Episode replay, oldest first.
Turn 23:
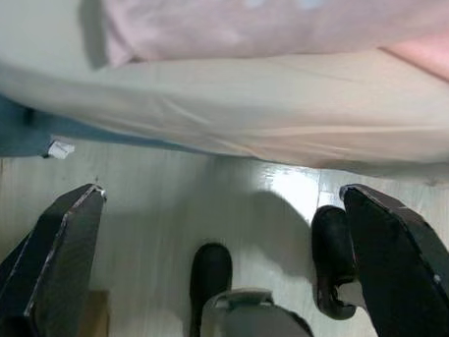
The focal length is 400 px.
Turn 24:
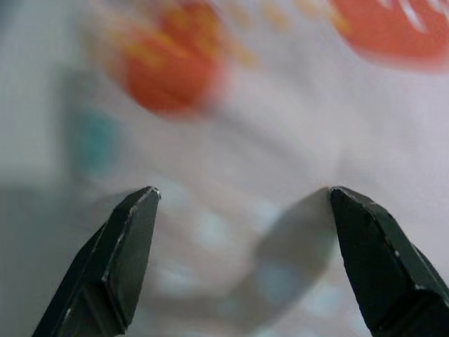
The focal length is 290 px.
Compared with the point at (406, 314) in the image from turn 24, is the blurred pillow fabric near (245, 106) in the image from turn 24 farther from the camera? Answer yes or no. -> Yes.
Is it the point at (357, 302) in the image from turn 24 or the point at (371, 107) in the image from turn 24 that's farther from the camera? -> The point at (371, 107) in the image from turn 24 is the farther one.
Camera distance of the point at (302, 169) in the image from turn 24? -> 112 mm.
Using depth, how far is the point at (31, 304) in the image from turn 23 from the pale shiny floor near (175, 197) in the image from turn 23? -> About 628 mm, straight-line.
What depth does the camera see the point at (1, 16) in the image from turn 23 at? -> Around 258 mm.
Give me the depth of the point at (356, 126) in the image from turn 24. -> That's 112 mm.
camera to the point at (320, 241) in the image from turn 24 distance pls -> Roughly 109 mm from the viewpoint.
